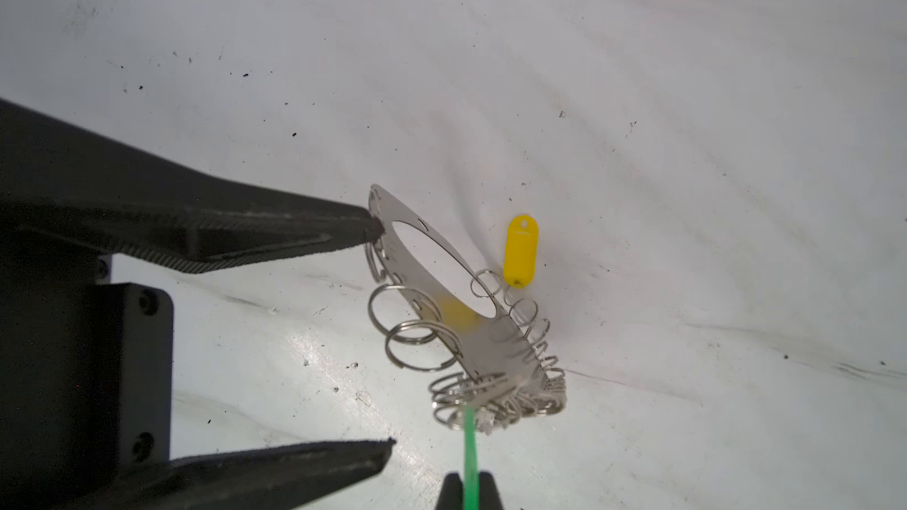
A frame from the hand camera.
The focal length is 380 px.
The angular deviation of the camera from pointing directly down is 7 degrees.
